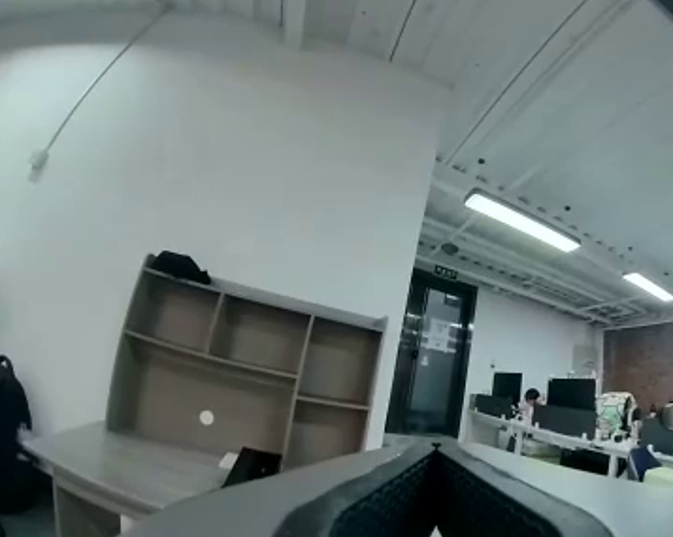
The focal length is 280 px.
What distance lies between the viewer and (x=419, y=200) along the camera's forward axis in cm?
130.5

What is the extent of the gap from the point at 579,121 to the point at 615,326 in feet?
14.88

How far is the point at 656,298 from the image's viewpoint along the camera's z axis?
2.52m

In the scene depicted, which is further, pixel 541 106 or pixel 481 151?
pixel 481 151

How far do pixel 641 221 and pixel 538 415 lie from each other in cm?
226.9

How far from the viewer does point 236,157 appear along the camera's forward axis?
1262mm

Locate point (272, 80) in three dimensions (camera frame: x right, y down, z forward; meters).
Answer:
(-0.381, -0.967, 1.410)

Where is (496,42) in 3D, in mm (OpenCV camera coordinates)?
(768, -1312, 1194)

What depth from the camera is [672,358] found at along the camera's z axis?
2161mm

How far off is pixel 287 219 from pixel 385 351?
2.189 feet

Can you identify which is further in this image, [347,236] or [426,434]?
[426,434]

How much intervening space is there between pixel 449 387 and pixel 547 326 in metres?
2.08

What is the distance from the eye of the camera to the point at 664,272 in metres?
2.04

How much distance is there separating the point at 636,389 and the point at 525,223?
4196mm

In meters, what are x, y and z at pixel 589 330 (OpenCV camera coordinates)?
(4.596, 1.111, 3.729)

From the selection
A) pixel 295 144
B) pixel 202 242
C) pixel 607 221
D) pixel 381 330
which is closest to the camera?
pixel 381 330

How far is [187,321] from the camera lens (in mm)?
1052

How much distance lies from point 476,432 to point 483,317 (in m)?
1.75

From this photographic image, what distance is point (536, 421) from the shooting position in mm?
2037

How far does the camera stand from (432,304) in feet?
13.00

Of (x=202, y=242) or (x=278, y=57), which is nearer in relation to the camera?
(x=202, y=242)

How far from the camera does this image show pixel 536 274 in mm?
3066

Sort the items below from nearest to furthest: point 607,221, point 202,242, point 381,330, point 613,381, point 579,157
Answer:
1. point 381,330
2. point 202,242
3. point 579,157
4. point 607,221
5. point 613,381
